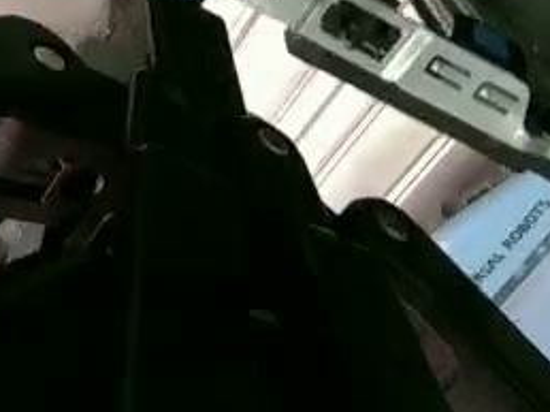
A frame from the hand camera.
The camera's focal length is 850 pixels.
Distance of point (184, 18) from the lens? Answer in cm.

It's roughly 14.9 cm from the lens.

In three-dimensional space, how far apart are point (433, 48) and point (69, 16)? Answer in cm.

Best guess: 19.5 cm.

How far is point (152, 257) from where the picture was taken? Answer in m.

Somewhere near 0.084 m.

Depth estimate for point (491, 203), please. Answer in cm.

It's 41.1 cm away.

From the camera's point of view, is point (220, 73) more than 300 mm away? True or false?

false

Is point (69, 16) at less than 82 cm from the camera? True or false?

true

